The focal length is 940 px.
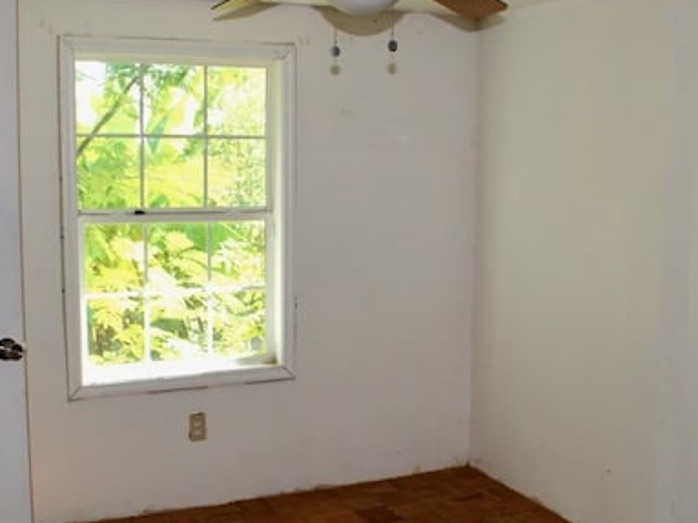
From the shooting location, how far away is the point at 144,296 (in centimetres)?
379

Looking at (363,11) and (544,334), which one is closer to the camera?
(363,11)

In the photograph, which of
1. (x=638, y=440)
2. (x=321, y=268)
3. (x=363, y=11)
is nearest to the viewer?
(x=363, y=11)

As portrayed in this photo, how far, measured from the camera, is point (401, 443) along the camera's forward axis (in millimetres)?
4267

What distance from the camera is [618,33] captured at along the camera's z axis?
3.41m

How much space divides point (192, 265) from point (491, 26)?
5.44 feet

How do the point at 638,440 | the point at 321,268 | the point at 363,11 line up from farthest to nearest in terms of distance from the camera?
the point at 321,268 > the point at 638,440 > the point at 363,11

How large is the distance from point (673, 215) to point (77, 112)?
2225 millimetres

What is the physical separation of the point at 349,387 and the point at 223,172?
108 cm

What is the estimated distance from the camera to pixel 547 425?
389 cm

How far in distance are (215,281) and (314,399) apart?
2.20 feet

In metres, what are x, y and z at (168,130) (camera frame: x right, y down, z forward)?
(-0.73, -0.53, 3.77)

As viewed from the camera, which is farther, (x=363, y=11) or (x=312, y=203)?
(x=312, y=203)

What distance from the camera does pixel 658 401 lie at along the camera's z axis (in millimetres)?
3286

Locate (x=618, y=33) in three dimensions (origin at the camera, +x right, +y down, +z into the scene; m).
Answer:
(0.97, -0.82, 3.41)

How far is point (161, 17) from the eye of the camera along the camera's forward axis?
11.9ft

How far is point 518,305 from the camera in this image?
4039 millimetres

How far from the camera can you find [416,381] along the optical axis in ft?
14.0

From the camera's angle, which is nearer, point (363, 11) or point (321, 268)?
point (363, 11)

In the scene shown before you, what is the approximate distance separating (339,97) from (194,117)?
0.62m

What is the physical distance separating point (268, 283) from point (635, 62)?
1.71 meters

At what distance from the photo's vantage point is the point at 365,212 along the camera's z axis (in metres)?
4.08

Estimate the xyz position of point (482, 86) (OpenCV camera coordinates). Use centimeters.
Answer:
(59, -78, 422)
